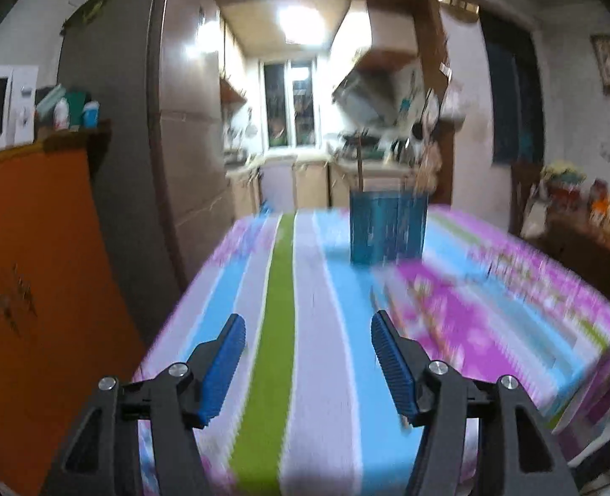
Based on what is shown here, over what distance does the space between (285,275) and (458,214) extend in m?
0.666

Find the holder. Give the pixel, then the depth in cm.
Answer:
[387,225], 42.2 cm

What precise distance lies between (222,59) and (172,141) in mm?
1650

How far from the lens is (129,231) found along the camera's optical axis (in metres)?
0.737

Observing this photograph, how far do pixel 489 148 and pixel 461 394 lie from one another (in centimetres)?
184.9

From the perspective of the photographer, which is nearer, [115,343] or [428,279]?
[428,279]

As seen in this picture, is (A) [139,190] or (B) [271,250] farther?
(A) [139,190]

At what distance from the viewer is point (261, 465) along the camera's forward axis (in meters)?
0.152

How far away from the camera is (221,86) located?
2.089 metres

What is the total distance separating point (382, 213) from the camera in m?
0.412

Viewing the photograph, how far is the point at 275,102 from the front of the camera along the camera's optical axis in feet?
10.363

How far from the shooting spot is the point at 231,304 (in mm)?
385

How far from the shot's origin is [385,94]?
1950 millimetres

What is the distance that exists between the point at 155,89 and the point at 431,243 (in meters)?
0.872

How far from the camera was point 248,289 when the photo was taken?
1.396 ft

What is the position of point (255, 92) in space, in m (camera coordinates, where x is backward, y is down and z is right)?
(-2.973, -2.085, -0.668)

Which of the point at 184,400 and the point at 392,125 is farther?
the point at 392,125

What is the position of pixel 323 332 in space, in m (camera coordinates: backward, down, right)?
(-0.313, 0.106, 0.023)
